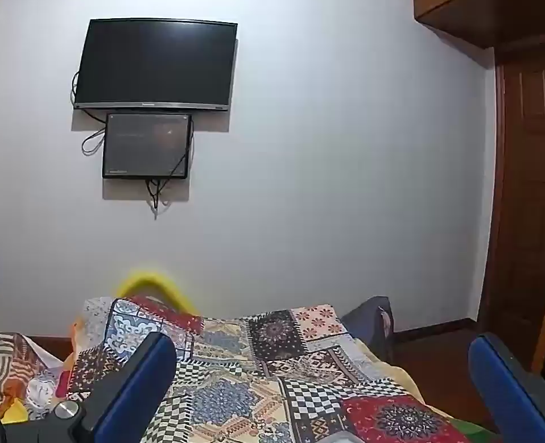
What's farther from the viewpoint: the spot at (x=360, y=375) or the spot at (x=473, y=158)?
I'd go with the spot at (x=473, y=158).
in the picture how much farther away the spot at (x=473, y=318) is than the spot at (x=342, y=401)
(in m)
1.54 meters behind.
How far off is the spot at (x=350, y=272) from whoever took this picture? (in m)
Somewhere near 1.84 meters.
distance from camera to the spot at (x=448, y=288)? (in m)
Approximately 2.07 meters.
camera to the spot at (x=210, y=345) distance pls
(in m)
Estimated at 0.81 meters.
